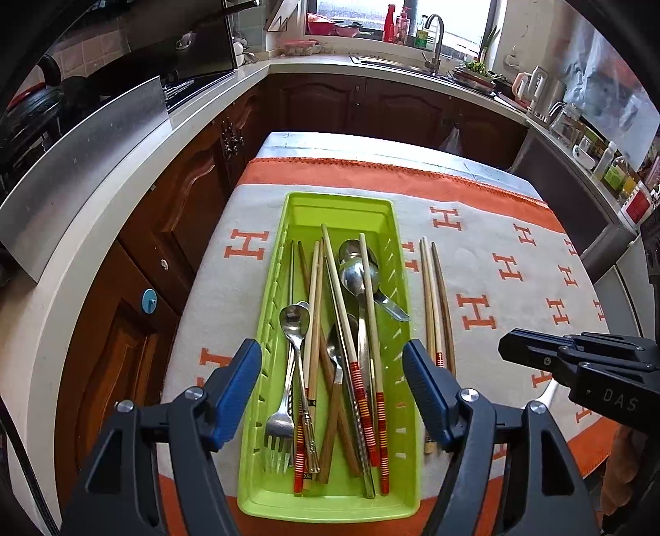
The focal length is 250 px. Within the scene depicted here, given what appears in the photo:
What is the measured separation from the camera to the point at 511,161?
856 millimetres

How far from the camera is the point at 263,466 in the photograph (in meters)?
0.153

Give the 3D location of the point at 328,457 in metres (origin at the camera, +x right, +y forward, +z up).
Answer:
(0.000, 0.159, -0.135)

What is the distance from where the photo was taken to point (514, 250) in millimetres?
314

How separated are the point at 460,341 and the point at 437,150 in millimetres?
950

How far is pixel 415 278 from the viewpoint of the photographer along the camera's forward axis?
26.8cm

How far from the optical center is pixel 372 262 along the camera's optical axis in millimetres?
258

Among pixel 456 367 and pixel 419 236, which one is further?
pixel 419 236

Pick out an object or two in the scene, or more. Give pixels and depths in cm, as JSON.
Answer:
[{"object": "small spoon", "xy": [294, 320], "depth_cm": 21.0}, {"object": "fork", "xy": [280, 421], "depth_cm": 16.3}]

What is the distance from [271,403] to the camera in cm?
18.5

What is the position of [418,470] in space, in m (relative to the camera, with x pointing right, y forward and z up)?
(0.060, 0.125, -0.126)

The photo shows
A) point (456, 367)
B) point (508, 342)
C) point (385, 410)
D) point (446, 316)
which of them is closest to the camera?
point (508, 342)

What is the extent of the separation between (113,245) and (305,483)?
31.0 centimetres

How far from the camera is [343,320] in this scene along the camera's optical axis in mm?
214

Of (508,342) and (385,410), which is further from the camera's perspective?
(385,410)

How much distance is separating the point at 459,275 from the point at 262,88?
851mm

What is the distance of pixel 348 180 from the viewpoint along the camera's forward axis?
361 mm

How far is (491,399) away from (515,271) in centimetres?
19.2
